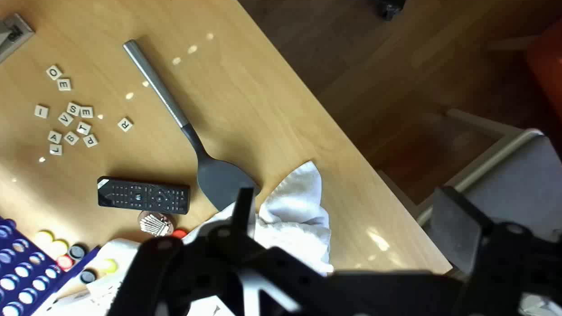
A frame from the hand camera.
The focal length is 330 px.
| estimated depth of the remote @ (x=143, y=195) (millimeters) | 597 |
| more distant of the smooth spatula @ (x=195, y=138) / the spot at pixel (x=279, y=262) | smooth spatula @ (x=195, y=138) |
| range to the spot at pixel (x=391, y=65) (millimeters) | 1336 |
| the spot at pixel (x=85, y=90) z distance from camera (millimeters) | 570 |
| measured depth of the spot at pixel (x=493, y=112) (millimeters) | 1393 |
